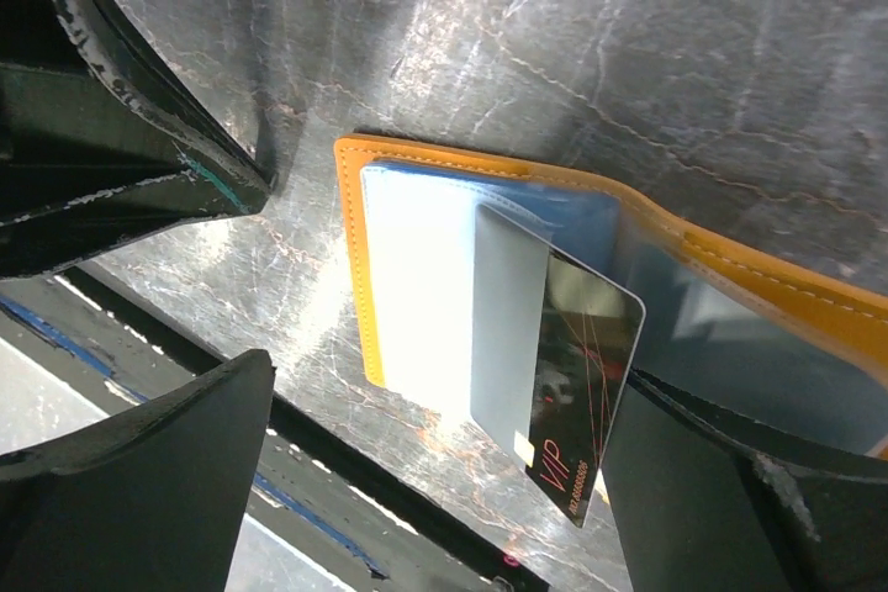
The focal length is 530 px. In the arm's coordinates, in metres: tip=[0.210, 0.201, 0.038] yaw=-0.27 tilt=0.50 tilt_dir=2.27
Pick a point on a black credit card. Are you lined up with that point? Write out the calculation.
Black credit card: at (583, 371)
Spot straight below the gripper: (458, 313)
Offset right in the image ≈ 0.042 m
Offset up in the image ≈ 0.014 m (measured parallel to the ground, though from here the point appears below the landing spot)
Image right, in the arm's axes = (cos(yaw), sin(yaw)) = (cos(-0.27), sin(-0.27)) = (0.964, -0.267)
Image up, in the arm's axes = (-sin(yaw), cos(yaw)) = (0.267, 0.964)
Move = offset right × image right + offset up × image up = 0.042 × (0.964, -0.267) + 0.014 × (0.267, 0.964) = (0.044, 0.002) m
Goal = tip + move = (0.210, 0.201) + (0.044, 0.002) = (0.254, 0.203) m
Distance to move = √(0.044² + 0.002²) = 0.044 m
Lined up (within 0.02 m)? 0.044 ≥ 0.02, so no
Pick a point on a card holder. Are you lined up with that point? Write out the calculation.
Card holder: at (355, 246)
Spot straight below the gripper: (458, 313)
Offset right in the image ≈ -0.039 m
Offset up in the image ≈ 0.012 m
Image right, in the arm's axes = (cos(yaw), sin(yaw)) = (cos(-0.27), sin(-0.27)) = (0.964, -0.267)
Image up, in the arm's axes = (-sin(yaw), cos(yaw)) = (0.267, 0.964)
Move = offset right × image right + offset up × image up = -0.039 × (0.964, -0.267) + 0.012 × (0.267, 0.964) = (-0.034, 0.022) m
Goal = tip + move = (0.210, 0.201) + (-0.034, 0.022) = (0.176, 0.223) m
Distance to move = √((-0.034)² + 0.022²) = 0.040 m
Lined up (within 0.02 m)? 0.040 ≥ 0.02, so no
